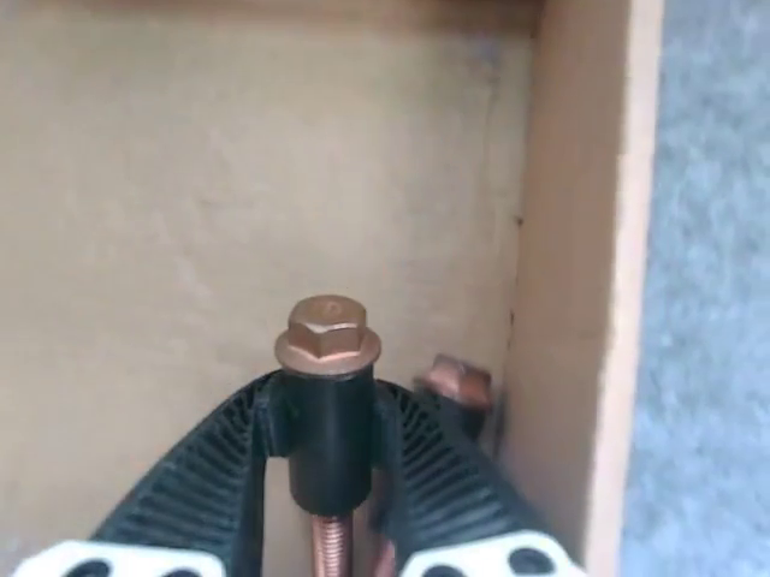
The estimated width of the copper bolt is 0.020 m.
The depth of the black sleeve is 0.113 m.
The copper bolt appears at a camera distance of 0.105 m.
